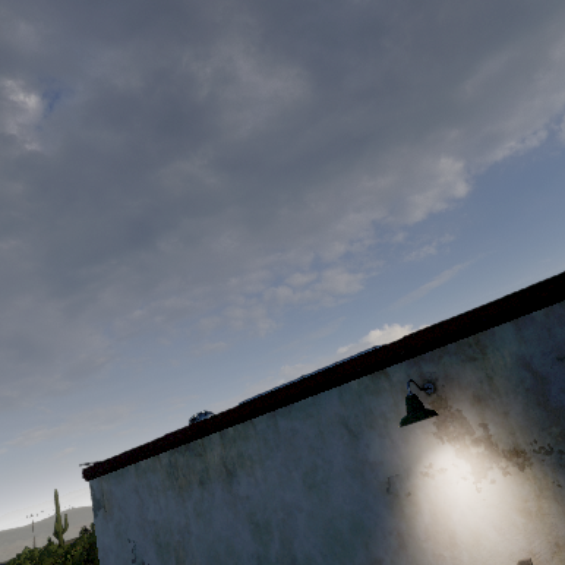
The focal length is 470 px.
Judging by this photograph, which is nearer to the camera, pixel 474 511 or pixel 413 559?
pixel 474 511

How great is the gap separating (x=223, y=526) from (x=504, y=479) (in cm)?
464

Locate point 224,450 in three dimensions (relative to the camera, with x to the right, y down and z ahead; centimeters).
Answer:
(-86, 266, 767)

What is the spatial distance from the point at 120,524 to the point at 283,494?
14.2 ft

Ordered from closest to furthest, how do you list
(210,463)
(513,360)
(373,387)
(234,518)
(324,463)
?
1. (513,360)
2. (373,387)
3. (324,463)
4. (234,518)
5. (210,463)

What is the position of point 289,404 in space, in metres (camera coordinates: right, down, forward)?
(0.14, 1.75, 6.75)

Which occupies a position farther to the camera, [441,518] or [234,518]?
[234,518]

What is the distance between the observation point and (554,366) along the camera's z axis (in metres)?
4.43

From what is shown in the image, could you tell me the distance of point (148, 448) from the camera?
8.89 metres

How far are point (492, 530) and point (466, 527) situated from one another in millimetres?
296

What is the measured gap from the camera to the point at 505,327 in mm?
4791

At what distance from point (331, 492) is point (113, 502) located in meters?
5.38

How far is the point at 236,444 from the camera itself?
295 inches

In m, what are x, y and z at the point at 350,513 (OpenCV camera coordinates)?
(0.90, 2.97, 5.99)

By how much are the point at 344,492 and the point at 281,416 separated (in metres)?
1.40

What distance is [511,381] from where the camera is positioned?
4714mm

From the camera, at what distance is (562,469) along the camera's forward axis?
4320 mm

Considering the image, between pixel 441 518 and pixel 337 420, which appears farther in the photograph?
pixel 337 420

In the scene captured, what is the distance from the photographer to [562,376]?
14.3 ft

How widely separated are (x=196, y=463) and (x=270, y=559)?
1999 millimetres

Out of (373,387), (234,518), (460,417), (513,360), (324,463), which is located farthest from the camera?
(234,518)

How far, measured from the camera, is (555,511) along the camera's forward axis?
4343 mm

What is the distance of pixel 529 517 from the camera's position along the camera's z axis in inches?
177
